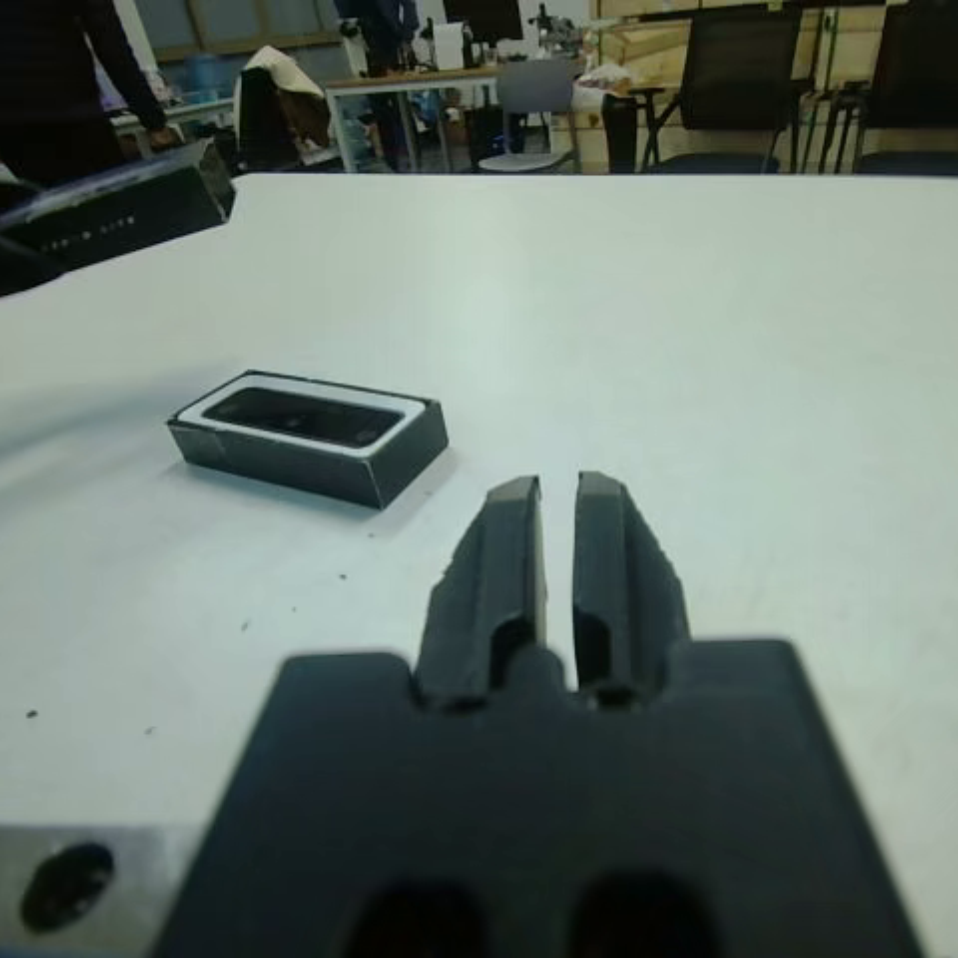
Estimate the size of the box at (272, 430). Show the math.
Actual size ~ 10.9 cm
Edge pixels: (176, 414), (433, 458)
Size in the image = sqrt((433 - 176)**2 + (458 - 414)**2) = 261 px
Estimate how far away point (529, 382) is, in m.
0.300
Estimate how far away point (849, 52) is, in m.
2.248
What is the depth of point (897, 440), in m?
0.236
